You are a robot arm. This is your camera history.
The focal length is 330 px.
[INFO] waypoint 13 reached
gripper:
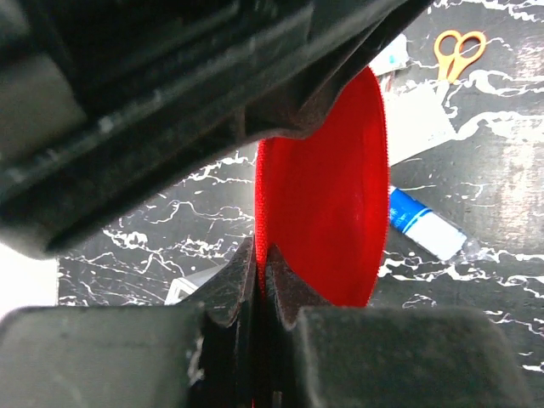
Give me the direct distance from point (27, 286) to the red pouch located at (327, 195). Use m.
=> approx. 0.612 m
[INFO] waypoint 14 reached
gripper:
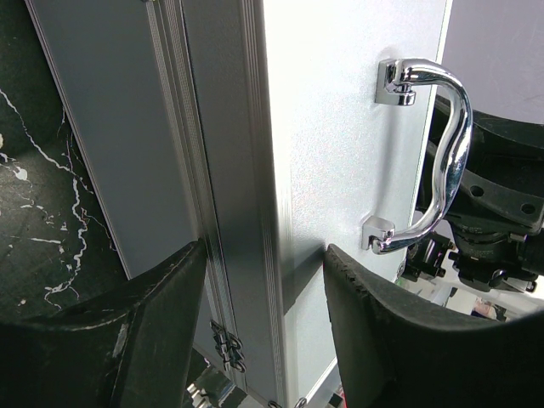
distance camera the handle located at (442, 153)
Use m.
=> approx. 0.156 m
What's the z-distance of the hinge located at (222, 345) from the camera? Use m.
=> approx. 0.174 m
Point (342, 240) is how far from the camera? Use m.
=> approx. 0.153 m
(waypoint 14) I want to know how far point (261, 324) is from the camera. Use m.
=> approx. 0.137 m
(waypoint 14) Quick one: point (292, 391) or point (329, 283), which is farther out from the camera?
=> point (292, 391)
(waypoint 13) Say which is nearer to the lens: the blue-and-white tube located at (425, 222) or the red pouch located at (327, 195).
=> the red pouch
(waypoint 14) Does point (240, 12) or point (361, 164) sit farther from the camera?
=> point (361, 164)
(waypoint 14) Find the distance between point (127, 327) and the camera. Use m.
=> approx. 0.068 m
